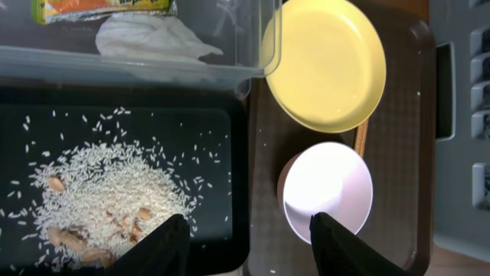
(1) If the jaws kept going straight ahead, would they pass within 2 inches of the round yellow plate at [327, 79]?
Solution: no
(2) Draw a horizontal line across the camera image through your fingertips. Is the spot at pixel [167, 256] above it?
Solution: no
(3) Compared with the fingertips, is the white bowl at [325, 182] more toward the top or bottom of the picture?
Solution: top
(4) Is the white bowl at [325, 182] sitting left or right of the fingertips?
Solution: right
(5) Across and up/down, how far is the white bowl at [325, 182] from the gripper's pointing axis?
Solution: right: 10.7 centimeters; down: 12.9 centimeters
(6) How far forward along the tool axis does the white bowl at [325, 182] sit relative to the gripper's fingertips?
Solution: around 20.4 centimeters
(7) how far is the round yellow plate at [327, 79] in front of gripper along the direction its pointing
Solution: around 27.5 centimeters
